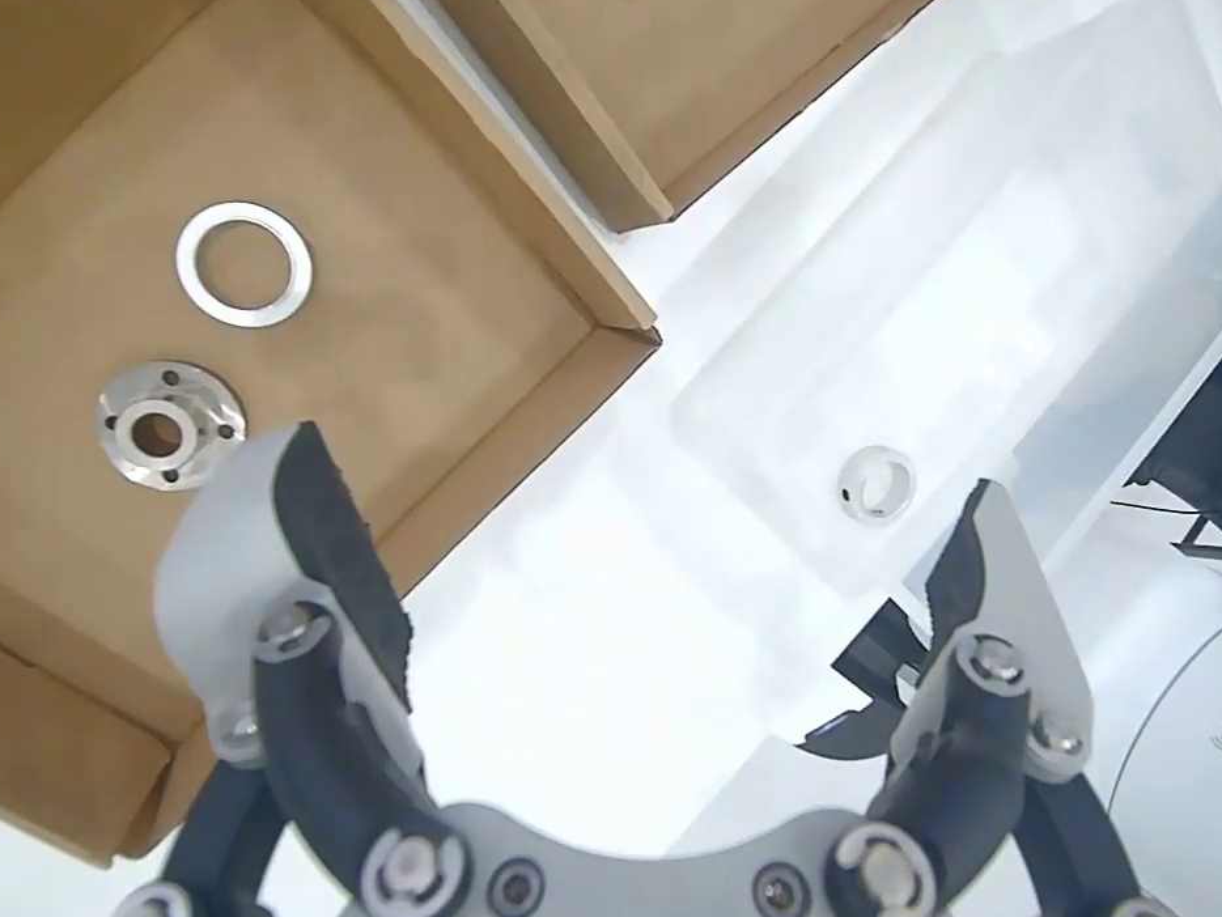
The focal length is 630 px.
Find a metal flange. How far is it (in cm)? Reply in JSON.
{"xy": [170, 408], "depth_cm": 24.7}
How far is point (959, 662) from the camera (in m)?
0.081
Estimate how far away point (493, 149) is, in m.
0.227
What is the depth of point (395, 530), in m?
0.301
